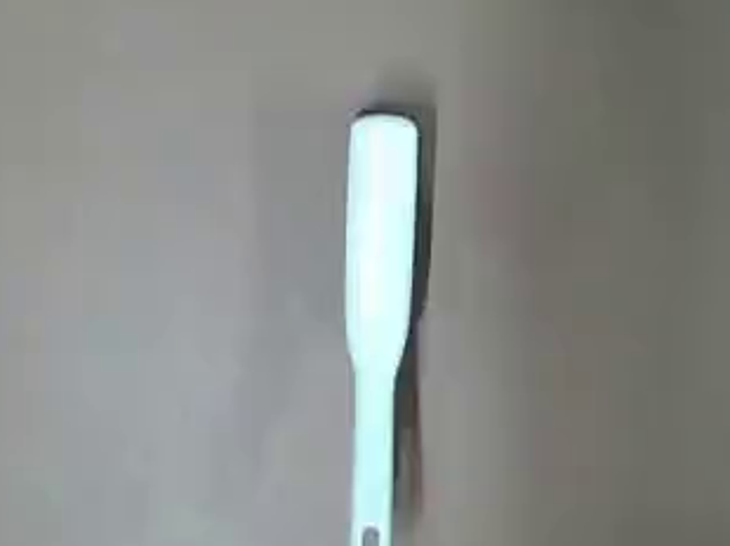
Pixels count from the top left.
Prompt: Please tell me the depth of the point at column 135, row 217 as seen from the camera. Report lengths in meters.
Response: Roughly 0.581 meters

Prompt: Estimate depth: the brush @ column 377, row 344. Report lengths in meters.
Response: Roughly 0.537 meters

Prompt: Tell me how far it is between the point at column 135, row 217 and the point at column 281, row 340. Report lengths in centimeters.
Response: Roughly 12.0 centimeters

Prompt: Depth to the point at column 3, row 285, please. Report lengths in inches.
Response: Roughly 23.2 inches

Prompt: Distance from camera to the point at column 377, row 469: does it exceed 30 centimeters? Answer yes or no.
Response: Yes

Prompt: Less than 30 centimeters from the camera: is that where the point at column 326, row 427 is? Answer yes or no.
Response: No

